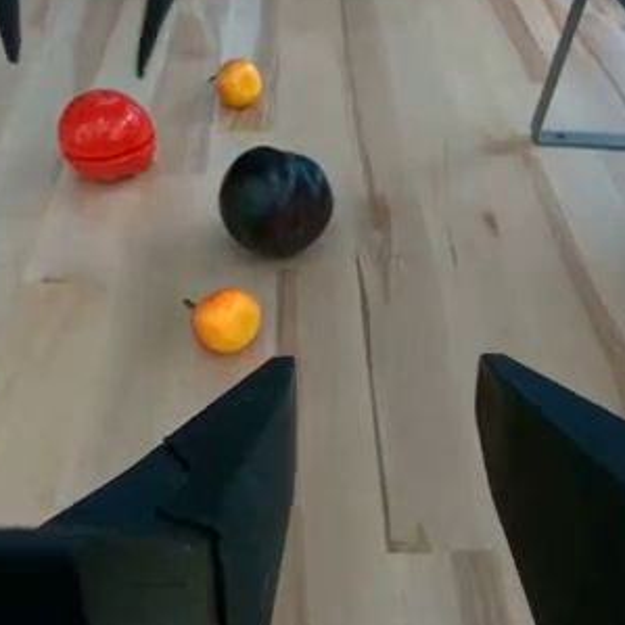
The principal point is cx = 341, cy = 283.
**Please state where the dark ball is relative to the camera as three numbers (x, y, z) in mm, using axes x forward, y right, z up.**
341, -31, 46

